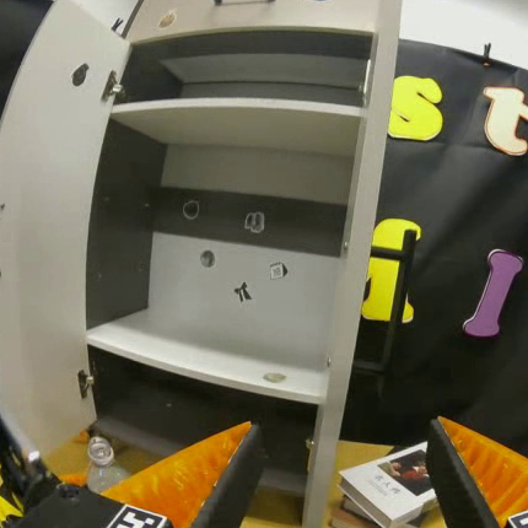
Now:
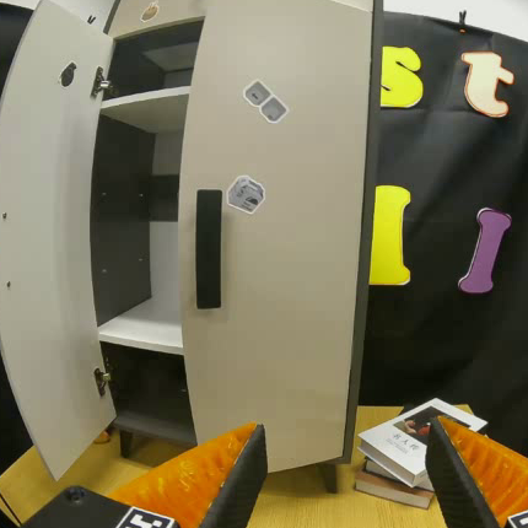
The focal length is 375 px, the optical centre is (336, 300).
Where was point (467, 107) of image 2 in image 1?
[486, 143]
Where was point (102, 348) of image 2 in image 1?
[89, 351]
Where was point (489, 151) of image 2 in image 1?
[505, 191]
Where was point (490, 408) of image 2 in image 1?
hidden
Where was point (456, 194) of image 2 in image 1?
[468, 233]
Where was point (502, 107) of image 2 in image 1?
[522, 145]
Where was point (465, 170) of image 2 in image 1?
[480, 208]
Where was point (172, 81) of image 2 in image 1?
[188, 93]
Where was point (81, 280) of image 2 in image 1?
[74, 280]
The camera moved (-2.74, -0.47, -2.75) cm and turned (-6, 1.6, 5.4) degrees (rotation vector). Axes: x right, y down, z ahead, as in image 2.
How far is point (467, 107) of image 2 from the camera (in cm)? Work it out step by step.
Same point in image 1: (486, 143)
Lens distortion: too large to triangulate
Depth by eye ≈ 89.4 cm
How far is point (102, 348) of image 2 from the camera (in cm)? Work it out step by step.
Same point in image 1: (89, 351)
Lens distortion: too large to triangulate
Depth by eye ≈ 60.9 cm
